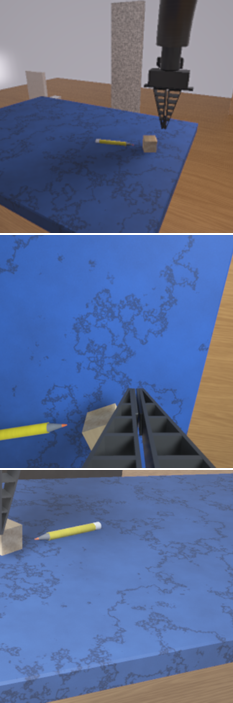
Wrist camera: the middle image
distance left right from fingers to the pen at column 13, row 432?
left: 11.8 cm
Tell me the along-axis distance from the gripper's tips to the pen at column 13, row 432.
approx. 3.2 cm
